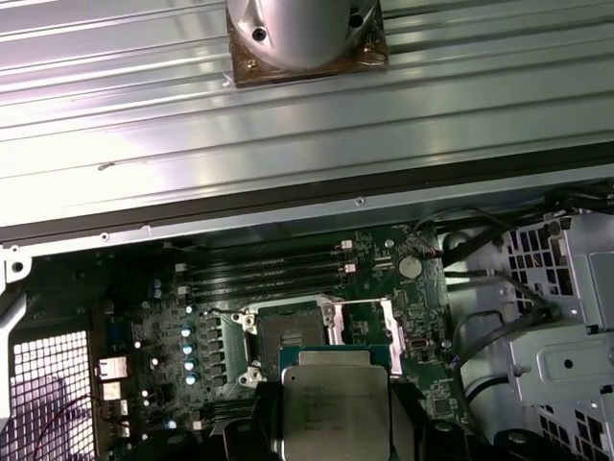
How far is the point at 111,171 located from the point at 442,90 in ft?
1.14

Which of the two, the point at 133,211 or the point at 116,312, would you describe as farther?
the point at 116,312

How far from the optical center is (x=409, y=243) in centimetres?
34.4

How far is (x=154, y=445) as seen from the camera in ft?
0.31

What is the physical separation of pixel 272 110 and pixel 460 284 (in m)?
0.25

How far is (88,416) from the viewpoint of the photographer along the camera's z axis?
0.30 m

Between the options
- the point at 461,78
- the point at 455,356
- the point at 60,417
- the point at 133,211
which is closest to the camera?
the point at 133,211

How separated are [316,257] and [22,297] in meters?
0.21

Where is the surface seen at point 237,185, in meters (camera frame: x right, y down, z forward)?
(-0.070, -0.050, 0.379)

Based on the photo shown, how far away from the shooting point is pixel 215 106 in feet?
1.28

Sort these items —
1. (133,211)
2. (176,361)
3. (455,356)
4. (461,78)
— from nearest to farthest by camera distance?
1. (133,211)
2. (455,356)
3. (176,361)
4. (461,78)

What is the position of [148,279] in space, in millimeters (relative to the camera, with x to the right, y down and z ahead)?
(-146, 40, 346)

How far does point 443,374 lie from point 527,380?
0.09 meters

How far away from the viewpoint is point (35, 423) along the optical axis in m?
0.25

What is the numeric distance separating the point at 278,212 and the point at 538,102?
32.9cm

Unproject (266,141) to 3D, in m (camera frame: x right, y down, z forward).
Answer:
(-0.041, -0.095, 0.384)

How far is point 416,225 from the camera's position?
33.7 cm

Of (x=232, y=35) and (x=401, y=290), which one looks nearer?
(x=401, y=290)

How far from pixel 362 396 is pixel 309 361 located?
2.4cm

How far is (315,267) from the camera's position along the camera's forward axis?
0.34 metres

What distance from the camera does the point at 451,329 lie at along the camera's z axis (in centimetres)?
33.4

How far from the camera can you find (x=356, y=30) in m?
0.36

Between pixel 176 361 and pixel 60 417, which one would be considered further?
pixel 176 361
